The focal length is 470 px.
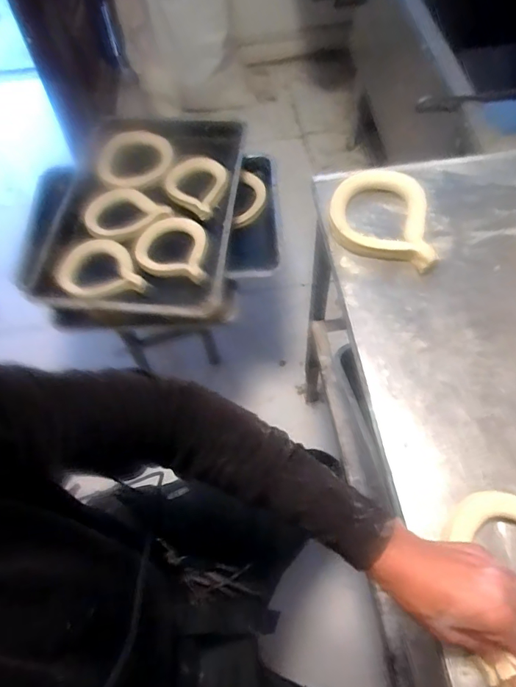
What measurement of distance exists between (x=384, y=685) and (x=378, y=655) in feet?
0.187

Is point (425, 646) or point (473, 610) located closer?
point (473, 610)

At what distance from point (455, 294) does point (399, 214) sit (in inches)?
6.32

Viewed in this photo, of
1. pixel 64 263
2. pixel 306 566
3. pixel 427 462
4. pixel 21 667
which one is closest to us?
pixel 21 667

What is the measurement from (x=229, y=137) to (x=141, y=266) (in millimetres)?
396

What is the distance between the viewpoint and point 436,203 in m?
0.716

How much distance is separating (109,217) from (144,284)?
0.203 metres

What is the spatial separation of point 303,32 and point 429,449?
6.514 feet

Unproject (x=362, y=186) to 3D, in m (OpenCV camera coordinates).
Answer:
(0.159, -0.240, 0.712)

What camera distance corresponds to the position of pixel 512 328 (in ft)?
1.926

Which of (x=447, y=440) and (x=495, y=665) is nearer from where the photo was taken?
(x=495, y=665)

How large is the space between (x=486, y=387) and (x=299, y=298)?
3.447 feet

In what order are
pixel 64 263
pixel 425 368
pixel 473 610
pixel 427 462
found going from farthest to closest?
pixel 64 263 > pixel 425 368 > pixel 427 462 > pixel 473 610

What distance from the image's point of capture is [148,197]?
1.050 meters

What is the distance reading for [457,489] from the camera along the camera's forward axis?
1.637ft

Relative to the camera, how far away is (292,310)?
5.144 feet

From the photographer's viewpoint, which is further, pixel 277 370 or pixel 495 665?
pixel 277 370

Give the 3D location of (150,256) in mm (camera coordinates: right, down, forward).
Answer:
(-241, -195, 1049)

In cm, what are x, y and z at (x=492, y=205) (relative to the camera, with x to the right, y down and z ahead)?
(34.9, -20.6, 69.8)

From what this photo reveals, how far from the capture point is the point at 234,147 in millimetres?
1118

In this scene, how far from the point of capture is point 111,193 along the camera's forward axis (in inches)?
41.03

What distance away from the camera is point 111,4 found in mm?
2069

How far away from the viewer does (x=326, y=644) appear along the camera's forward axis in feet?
3.629
